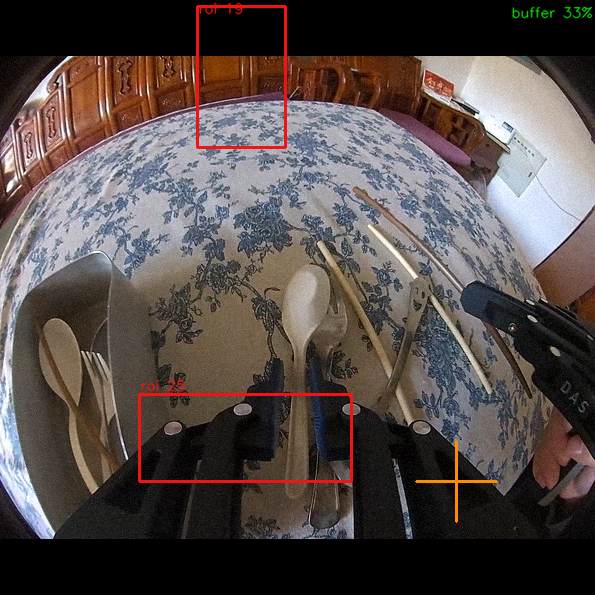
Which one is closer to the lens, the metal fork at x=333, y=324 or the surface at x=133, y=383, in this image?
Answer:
surface at x=133, y=383
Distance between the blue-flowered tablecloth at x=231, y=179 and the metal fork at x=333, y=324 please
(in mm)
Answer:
195
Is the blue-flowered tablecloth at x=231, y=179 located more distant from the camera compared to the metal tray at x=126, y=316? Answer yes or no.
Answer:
yes
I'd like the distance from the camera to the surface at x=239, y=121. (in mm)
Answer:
303
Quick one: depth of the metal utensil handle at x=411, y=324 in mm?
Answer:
156
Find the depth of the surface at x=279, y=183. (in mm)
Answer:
216
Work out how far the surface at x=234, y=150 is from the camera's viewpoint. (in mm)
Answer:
247
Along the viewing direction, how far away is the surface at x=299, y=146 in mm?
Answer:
264
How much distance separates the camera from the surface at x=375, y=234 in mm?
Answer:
196
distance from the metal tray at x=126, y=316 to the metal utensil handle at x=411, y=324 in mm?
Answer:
190
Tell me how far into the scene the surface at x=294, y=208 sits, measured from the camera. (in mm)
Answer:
201
